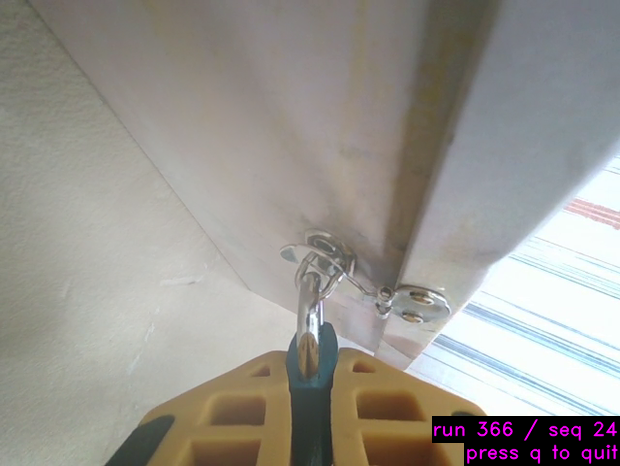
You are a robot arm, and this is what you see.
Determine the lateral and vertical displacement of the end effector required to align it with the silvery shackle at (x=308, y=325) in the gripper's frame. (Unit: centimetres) left by 0.0, up by 2.1
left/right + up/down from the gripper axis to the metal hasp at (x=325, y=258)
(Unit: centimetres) right by 0.3, up by 3.1
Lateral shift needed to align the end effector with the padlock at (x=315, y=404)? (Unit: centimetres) right by 0.1
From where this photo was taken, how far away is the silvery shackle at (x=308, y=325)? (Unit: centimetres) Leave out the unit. 7.7
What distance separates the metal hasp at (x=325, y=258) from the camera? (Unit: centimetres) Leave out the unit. 8.1
